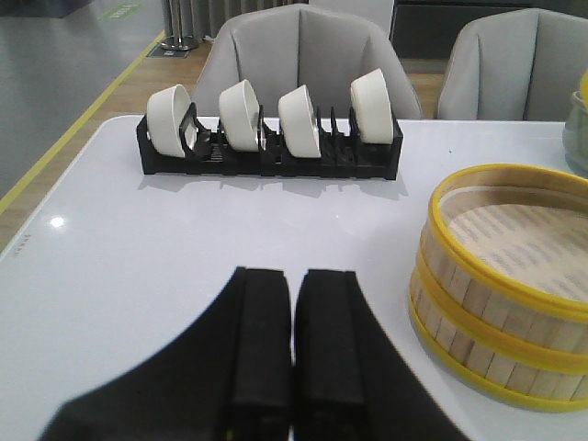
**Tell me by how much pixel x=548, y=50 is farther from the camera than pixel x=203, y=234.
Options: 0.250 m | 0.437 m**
0.437 m

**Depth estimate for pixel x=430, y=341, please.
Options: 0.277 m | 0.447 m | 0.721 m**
0.447 m

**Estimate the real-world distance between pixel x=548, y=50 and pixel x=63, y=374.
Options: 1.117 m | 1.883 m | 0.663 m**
1.117 m

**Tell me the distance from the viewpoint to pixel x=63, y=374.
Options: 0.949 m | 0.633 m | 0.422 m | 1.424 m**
0.422 m

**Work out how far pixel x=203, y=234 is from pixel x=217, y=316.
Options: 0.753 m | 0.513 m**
0.513 m

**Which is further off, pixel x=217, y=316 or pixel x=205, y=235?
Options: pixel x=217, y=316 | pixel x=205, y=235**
pixel x=205, y=235

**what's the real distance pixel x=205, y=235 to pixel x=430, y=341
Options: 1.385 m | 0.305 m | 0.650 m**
0.305 m

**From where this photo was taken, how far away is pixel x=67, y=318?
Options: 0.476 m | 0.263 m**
0.476 m

